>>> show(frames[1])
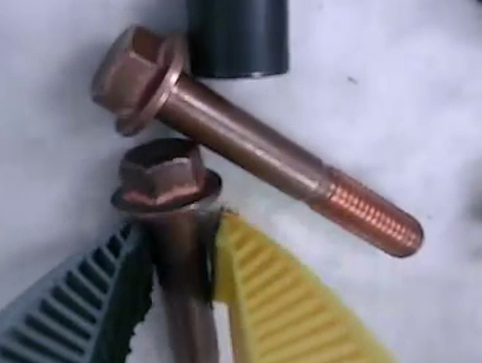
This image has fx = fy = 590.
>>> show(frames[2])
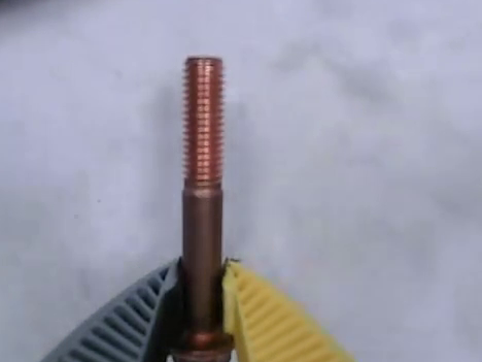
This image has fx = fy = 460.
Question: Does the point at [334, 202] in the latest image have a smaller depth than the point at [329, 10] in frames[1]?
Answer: no

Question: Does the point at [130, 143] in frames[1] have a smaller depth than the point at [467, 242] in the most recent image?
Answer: yes

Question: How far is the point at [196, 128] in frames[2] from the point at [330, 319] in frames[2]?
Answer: 8.3 cm

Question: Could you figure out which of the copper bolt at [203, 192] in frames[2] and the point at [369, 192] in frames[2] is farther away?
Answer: the point at [369, 192] in frames[2]

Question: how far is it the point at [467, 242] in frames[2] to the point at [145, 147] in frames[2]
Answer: 10.2 cm

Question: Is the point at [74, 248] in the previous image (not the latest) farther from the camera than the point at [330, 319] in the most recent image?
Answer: no

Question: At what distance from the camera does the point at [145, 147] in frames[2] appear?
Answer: 13.6 cm

